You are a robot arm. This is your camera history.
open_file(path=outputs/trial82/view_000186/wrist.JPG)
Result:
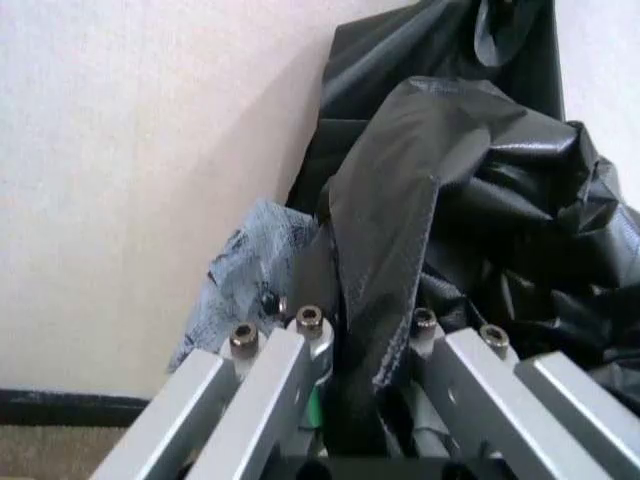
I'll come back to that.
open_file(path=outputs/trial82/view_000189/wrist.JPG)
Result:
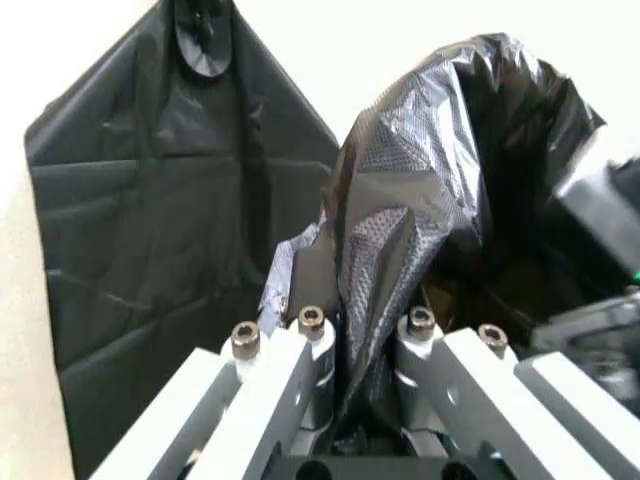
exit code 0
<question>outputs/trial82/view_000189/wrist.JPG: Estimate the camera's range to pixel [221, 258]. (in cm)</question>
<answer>roughly 35.8 cm</answer>
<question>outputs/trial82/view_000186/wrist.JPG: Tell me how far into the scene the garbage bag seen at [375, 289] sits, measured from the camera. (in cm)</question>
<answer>roughly 9.6 cm</answer>
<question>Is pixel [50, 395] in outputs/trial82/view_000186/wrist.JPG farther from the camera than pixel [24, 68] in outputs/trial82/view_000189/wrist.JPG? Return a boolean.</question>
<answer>true</answer>
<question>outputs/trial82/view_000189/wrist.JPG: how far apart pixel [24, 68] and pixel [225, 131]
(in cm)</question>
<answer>roughly 16.6 cm</answer>
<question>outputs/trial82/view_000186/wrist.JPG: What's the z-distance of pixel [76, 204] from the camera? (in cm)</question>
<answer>roughly 28.8 cm</answer>
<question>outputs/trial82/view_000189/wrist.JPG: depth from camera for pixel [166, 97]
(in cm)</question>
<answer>roughly 30.5 cm</answer>
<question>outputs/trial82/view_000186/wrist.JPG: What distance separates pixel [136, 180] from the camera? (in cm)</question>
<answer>roughly 28.6 cm</answer>
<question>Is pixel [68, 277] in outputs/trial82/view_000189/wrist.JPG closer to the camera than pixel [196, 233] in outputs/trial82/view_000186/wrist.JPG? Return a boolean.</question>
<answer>true</answer>
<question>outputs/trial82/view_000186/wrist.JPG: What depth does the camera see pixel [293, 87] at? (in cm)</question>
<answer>roughly 27.4 cm</answer>
